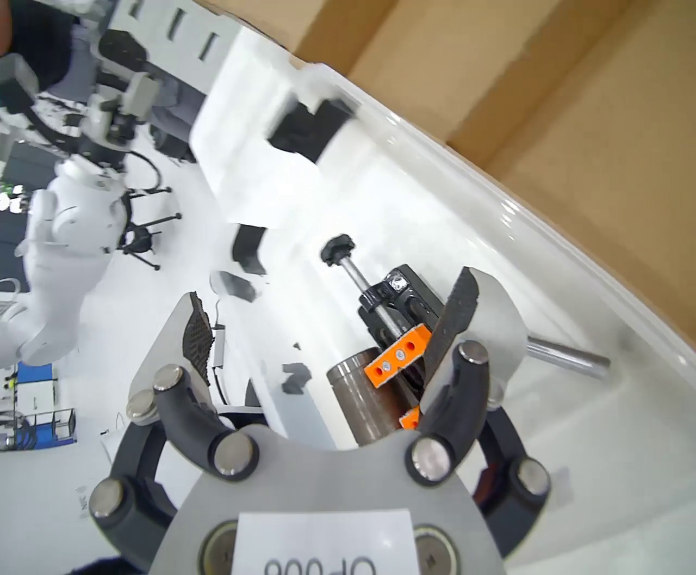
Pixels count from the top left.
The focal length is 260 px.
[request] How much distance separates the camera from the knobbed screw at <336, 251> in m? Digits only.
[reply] 0.196
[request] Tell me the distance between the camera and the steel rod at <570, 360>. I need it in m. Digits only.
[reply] 0.155
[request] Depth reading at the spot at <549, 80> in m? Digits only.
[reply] 0.163
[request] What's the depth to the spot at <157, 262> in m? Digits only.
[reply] 2.411
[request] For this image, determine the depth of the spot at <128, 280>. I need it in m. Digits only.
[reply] 2.758
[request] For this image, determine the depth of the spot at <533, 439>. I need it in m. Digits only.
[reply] 0.169
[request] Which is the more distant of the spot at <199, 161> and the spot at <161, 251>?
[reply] spot at <161, 251>
